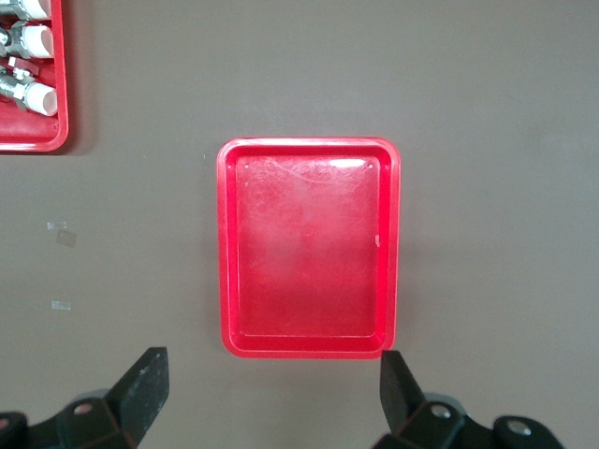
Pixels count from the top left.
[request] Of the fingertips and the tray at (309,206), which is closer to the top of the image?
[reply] the tray at (309,206)
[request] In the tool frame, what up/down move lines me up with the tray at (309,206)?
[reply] up: 4.4 cm
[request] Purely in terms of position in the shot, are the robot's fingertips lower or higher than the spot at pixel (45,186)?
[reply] lower
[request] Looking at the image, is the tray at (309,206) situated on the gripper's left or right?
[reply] right
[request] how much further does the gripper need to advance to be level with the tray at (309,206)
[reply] about 39.8 cm
